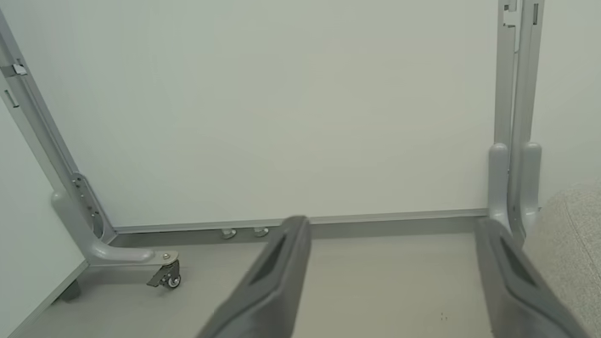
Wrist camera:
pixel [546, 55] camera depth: 71.2 centimeters.
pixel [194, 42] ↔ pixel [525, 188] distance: 73.1 centimeters.
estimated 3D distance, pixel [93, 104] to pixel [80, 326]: 47.4 centimeters.
